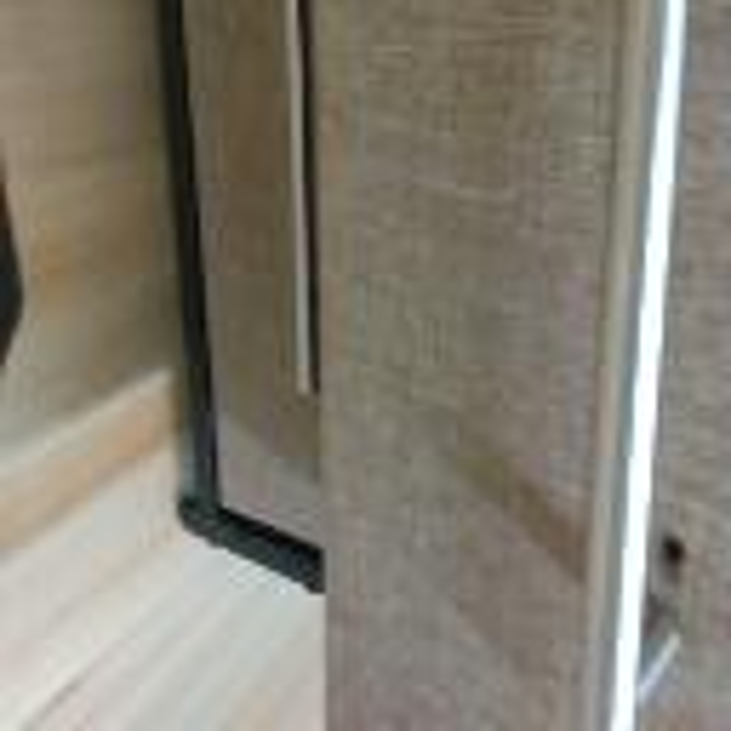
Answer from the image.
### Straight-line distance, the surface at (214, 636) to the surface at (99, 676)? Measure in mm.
103 mm

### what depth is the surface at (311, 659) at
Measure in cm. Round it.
65 cm

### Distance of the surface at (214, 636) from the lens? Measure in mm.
529 mm

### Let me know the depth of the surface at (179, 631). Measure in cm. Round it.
50 cm

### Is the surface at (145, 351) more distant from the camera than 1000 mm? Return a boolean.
False

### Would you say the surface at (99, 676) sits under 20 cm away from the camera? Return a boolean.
False

